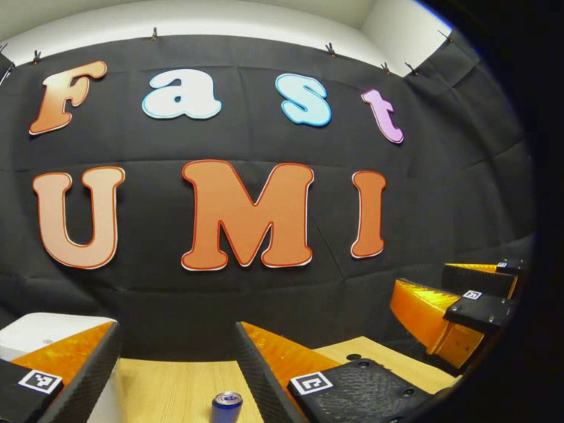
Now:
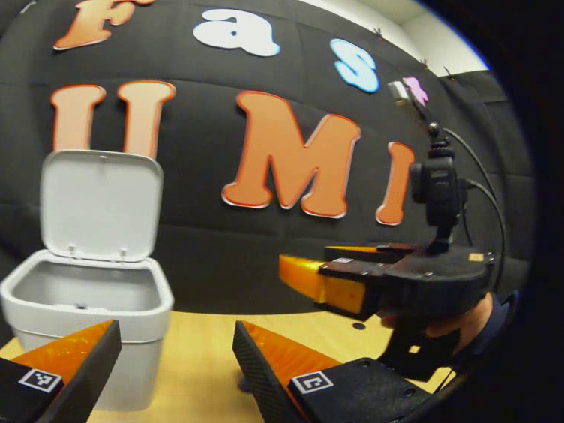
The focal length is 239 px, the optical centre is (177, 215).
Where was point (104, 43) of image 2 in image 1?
[68, 126]
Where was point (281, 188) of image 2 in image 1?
[237, 248]
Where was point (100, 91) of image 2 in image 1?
[68, 179]
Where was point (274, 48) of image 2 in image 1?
[216, 106]
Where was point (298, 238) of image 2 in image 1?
[265, 289]
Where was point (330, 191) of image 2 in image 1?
[289, 241]
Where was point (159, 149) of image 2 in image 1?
[119, 230]
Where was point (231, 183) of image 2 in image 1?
[187, 251]
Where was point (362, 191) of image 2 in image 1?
[332, 229]
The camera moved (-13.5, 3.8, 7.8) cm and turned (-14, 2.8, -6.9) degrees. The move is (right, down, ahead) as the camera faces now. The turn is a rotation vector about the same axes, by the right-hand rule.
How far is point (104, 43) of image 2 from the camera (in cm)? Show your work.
Match in image 1: (68, 126)
Lens distortion: too large to triangulate
Estimated depth ≈ 48.3 cm
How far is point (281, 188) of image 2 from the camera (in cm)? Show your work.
Match in image 1: (237, 248)
Lens distortion: too large to triangulate
Estimated depth ≈ 55.1 cm
